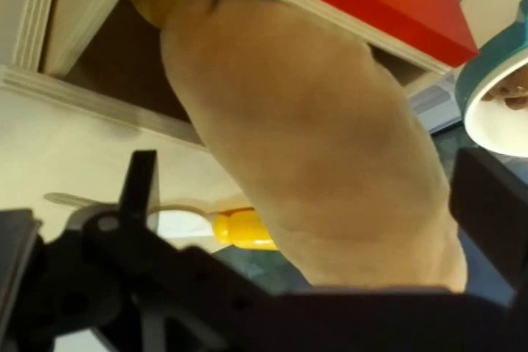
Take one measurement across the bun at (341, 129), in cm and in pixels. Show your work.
Physical span ≈ 5.6 cm
Opposite edges: (246, 197), (401, 87)
Span in the image = √((401 − 246)² + (197 − 87)²) = 190 px
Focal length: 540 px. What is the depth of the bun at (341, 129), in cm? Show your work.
Distance from the camera = focal length × physical span ÷ span in the image = 540 × 5.6 ÷ 190 = 15.9 cm
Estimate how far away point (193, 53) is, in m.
0.15
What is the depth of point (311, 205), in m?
0.15
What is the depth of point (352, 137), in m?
0.15
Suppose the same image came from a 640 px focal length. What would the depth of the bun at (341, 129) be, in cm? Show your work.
Distance from the camera = focal length × physical span ÷ span in the image = 640 × 5.6 ÷ 190 = 18.9 cm
